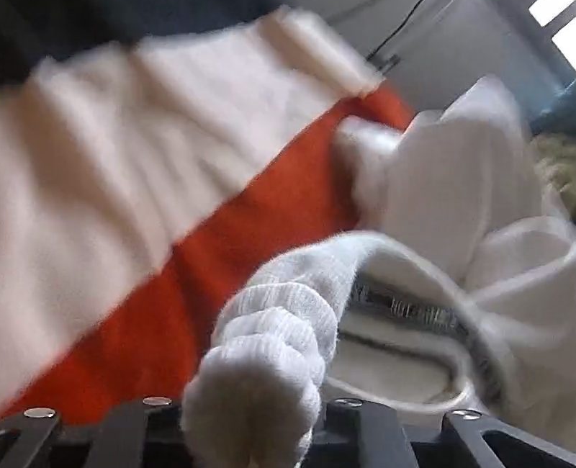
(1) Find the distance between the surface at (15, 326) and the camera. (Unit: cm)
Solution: 18.9 cm
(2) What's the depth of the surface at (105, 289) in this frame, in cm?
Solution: 23.2 cm
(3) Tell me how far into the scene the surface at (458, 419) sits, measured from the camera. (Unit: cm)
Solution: 9.6 cm
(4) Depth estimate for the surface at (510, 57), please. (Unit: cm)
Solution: 152.6 cm
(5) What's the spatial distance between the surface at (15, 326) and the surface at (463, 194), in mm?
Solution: 328 mm
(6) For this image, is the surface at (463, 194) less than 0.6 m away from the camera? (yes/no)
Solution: yes
